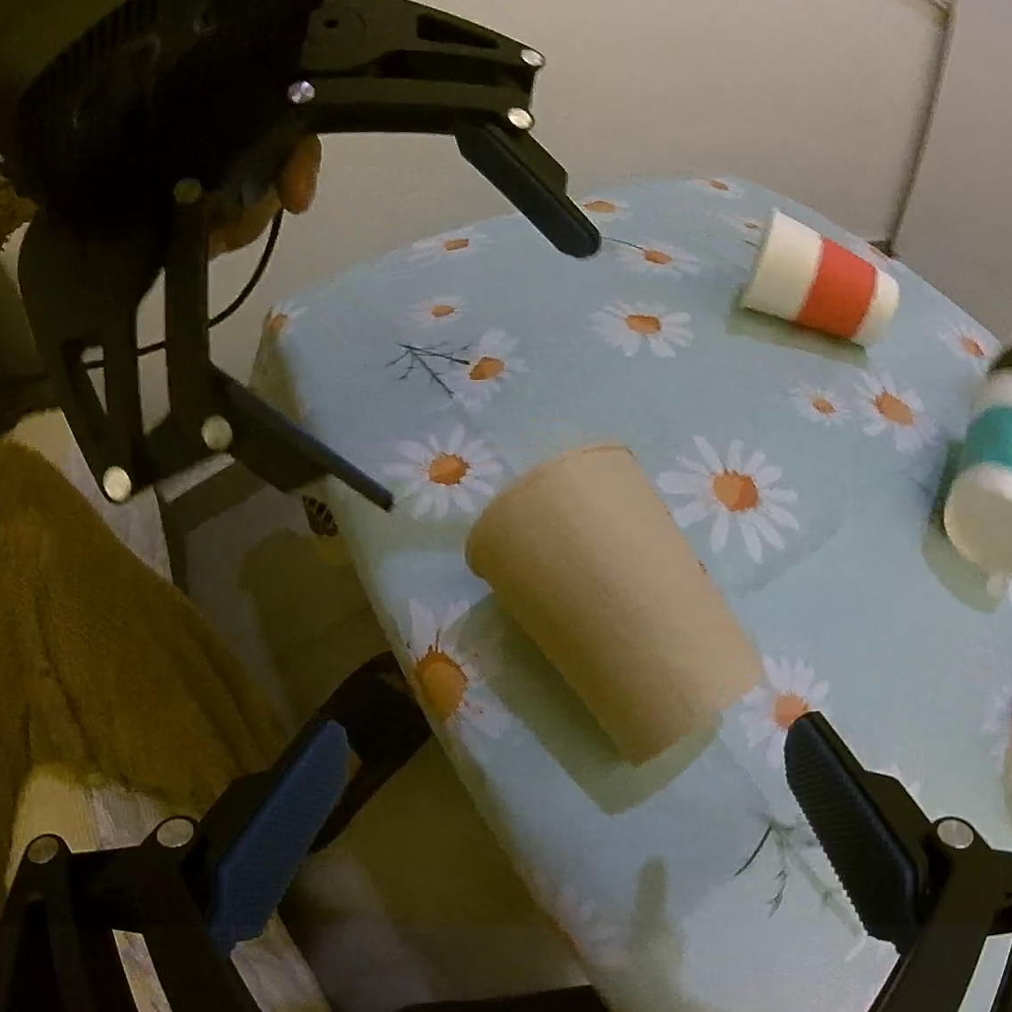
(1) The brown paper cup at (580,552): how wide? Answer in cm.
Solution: 5.3cm
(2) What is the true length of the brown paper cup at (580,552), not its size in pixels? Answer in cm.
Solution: 8.8cm
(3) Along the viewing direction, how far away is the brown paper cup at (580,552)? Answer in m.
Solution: 0.153m
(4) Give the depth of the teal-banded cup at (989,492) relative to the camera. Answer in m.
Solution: 0.182m
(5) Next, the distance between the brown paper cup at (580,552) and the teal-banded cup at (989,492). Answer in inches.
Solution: 7.4in
